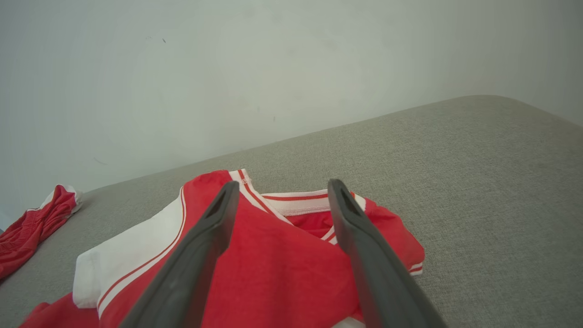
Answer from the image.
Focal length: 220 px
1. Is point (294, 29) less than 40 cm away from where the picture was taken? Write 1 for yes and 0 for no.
0
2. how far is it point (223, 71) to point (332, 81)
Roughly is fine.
around 26 cm
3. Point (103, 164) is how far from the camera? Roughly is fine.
around 66 cm
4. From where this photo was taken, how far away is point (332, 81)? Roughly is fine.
around 53 cm
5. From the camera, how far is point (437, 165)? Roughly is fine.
around 26 cm
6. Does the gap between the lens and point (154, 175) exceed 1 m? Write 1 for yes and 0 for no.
0
